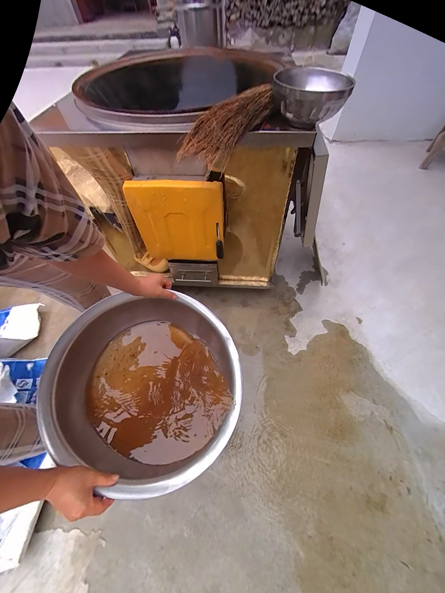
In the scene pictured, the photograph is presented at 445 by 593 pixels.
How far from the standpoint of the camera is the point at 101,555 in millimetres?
598

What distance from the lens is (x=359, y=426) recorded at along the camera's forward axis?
2.417 feet

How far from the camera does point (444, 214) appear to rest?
1110mm

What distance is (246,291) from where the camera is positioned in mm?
1079

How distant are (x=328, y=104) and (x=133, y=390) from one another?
0.781 meters

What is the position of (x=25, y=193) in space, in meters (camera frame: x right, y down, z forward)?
(-0.234, -0.122, 0.253)

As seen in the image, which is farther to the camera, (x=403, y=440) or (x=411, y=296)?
(x=411, y=296)

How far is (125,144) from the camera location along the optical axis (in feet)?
1.663

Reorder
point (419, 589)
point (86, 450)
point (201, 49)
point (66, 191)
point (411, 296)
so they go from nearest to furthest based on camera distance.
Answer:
point (66, 191) < point (86, 450) < point (419, 589) < point (201, 49) < point (411, 296)

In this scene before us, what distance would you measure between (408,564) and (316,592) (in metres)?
0.255

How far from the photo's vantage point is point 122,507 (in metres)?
0.654

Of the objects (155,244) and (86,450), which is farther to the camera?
(155,244)

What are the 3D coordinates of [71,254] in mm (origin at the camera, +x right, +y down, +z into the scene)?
(-273, -76, 386)

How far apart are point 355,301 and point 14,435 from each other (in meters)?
1.234

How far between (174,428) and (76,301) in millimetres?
464

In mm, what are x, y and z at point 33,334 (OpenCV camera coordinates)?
(-869, 176, 985)

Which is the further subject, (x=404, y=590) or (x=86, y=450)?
(x=404, y=590)

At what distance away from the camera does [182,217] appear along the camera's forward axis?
607mm

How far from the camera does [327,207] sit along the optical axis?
128.7 cm

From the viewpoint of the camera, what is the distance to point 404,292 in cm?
95.1

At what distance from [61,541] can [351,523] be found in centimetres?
83.1

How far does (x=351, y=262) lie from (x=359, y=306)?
10.59 inches

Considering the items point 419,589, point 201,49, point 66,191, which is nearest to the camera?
point 66,191
